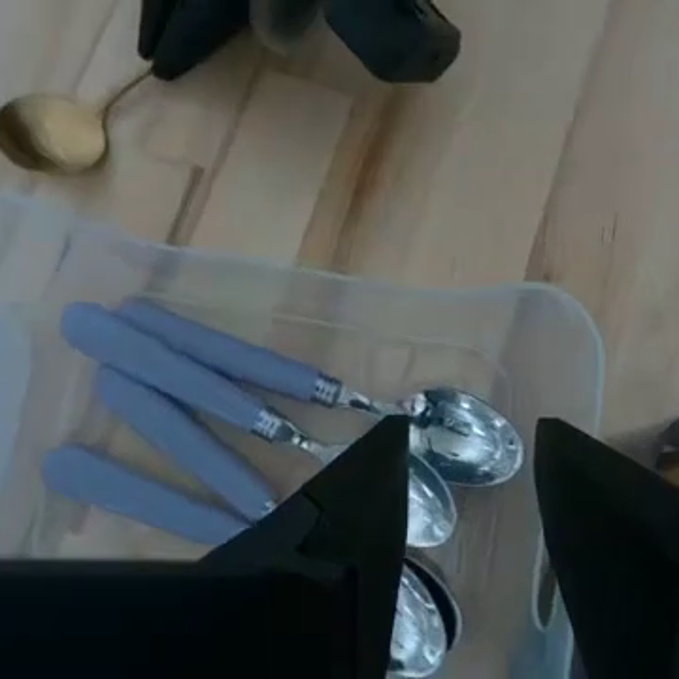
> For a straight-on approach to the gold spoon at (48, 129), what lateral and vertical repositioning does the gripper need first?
171 millimeters left, 54 millimeters up
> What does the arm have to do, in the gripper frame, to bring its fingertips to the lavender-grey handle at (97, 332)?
139 millimeters left, 21 millimeters down, 128 millimeters forward
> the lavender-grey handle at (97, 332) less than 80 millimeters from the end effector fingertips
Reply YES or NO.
NO
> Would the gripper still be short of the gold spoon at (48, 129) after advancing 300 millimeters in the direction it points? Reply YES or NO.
NO
